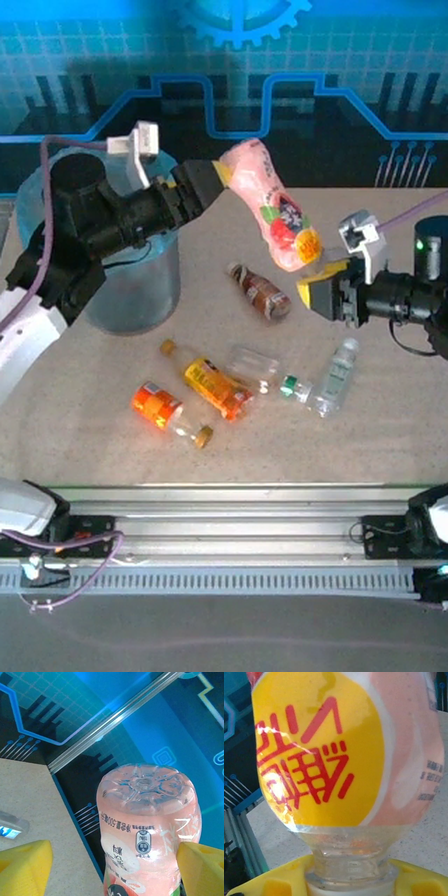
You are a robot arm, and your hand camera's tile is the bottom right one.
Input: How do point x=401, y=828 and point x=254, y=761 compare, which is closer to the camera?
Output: point x=401, y=828
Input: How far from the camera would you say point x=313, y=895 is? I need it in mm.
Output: 63 mm
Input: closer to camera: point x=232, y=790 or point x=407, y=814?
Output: point x=407, y=814
